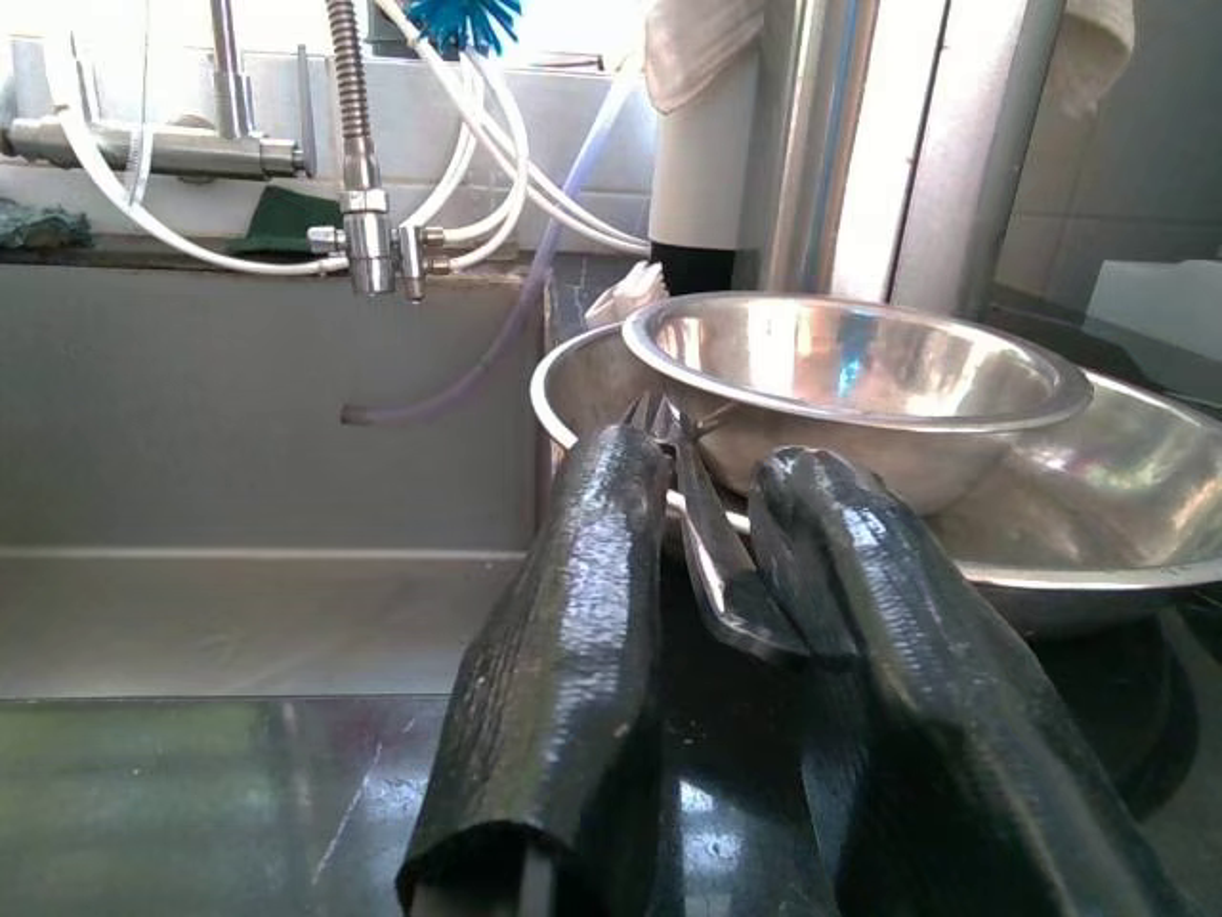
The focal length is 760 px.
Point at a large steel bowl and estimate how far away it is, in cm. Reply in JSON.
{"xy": [919, 396], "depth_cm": 23.5}
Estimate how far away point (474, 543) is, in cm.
59.5
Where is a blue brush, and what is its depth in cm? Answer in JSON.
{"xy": [455, 29], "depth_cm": 38.3}
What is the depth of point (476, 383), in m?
0.540
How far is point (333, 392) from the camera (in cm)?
53.9
